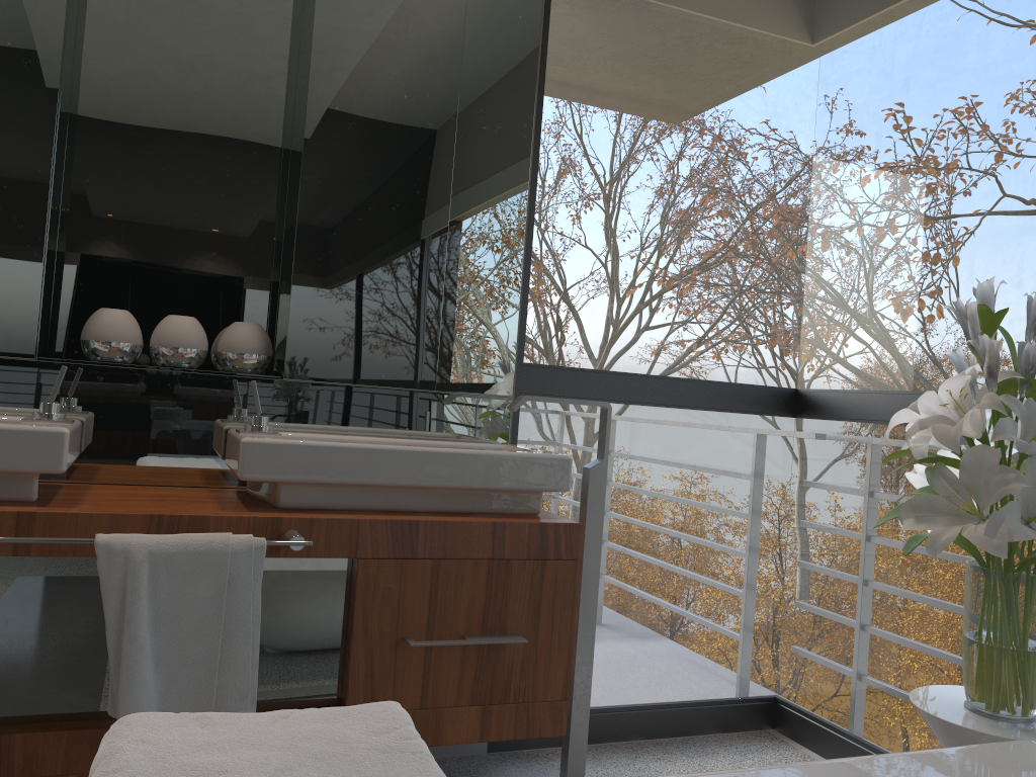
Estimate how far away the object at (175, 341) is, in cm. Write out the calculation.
Opposite edges: (149, 344), (208, 344)
Real span: about 14.6 cm
Span in the image = 208 - 149 = 59 px
Focal length: about 900 px
Distance = focal length * real span / span in the image = 900 * 14.6 / 59 = 222.7 cm
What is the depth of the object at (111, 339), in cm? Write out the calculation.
Opposite edges: (80, 336), (142, 336)
Real span: about 15.1 cm
Span in the image = 142 - 80 = 62 px
Distance = focal length * real span / span in the image = 900 * 15.1 / 62 = 219.2 cm
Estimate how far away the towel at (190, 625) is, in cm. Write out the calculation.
Opposite edges: (180, 534), (180, 711)
Real span: about 32.3 cm
Span in the image = 711 - 534 = 177 px
Distance = focal length * real span / span in the image = 900 * 32.3 / 177 = 164.2 cm
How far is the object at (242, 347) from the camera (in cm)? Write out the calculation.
Opposite edges: (212, 348), (272, 348)
Real span: about 15.4 cm
Span in the image = 272 - 212 = 60 px
Distance = focal length * real span / span in the image = 900 * 15.4 / 60 = 231.0 cm
